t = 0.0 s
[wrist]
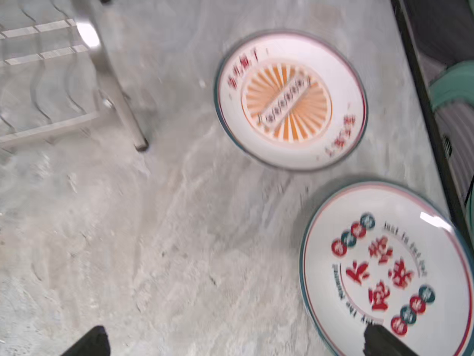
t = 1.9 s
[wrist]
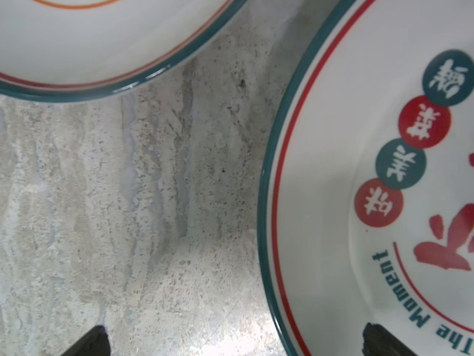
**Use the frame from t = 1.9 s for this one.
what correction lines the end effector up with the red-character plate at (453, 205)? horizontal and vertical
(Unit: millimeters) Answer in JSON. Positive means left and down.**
{"left_mm": -87, "down_mm": -38}

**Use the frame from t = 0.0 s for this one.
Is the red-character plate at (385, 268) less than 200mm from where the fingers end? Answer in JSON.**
{"value": false}

